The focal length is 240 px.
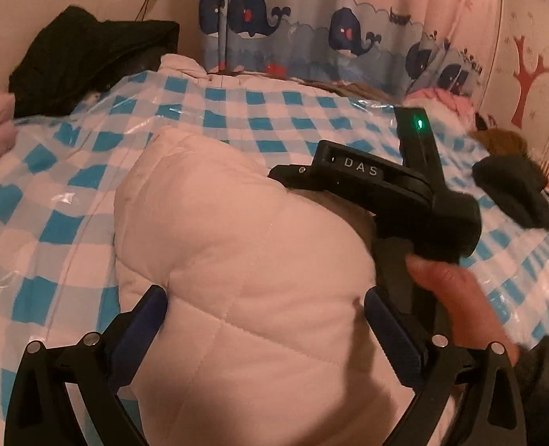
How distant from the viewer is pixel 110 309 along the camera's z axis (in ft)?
0.592

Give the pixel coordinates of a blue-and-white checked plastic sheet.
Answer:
(50, 200)

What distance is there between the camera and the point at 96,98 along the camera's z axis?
47.0 centimetres

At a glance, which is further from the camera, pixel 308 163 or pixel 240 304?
pixel 308 163

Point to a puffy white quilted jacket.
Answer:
[247, 279]

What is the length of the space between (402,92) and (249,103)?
2.689 feet

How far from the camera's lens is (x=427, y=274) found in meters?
0.121

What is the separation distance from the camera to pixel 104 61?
0.422 metres

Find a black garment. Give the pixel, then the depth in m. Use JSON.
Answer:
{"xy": [90, 55], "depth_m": 0.386}

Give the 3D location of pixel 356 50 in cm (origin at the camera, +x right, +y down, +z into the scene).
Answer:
(35.8, -73.2, 79.5)

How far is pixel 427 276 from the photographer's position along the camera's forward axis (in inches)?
4.75

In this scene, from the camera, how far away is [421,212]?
0.120 meters

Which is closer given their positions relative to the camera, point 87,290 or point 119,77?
point 87,290

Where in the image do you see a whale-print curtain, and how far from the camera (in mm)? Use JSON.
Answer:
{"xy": [306, 24], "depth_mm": 740}

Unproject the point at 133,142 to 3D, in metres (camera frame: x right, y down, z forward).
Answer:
(-0.270, -0.155, 0.389)

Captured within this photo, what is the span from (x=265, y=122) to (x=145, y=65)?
15.47 inches

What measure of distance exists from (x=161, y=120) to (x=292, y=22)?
700 millimetres

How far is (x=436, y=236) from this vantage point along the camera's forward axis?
123 millimetres

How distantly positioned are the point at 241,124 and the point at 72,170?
38.9cm

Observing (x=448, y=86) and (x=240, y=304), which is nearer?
(x=240, y=304)

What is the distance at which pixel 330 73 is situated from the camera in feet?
2.778
